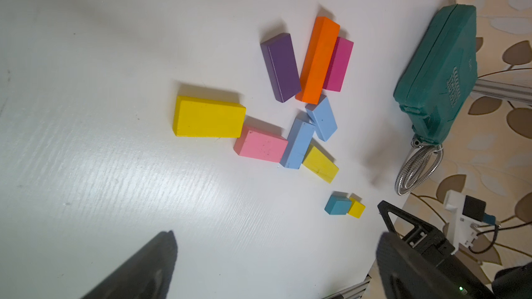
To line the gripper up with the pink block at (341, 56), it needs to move 3.1 in right.
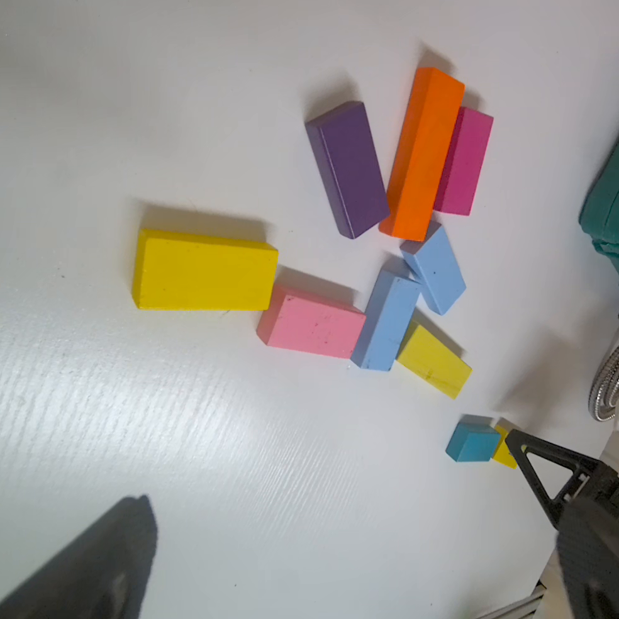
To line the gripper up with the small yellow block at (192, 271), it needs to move 2.8 in left.
